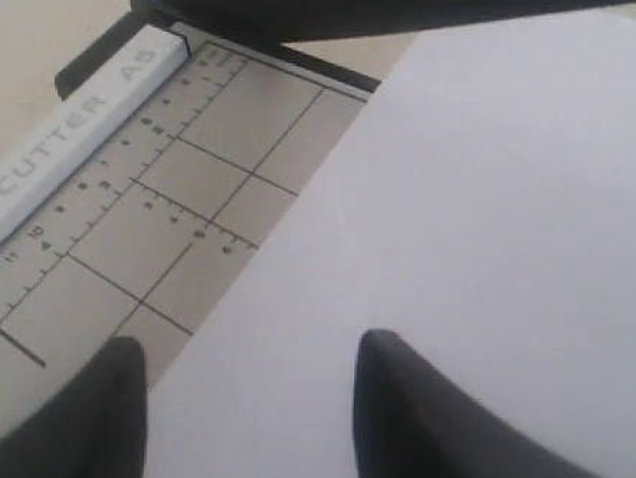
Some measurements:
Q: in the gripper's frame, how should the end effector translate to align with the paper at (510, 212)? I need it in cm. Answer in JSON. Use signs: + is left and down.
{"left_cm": -6.8, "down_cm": -0.7}
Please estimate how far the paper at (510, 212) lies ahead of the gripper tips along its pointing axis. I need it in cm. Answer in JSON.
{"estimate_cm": 8.0}
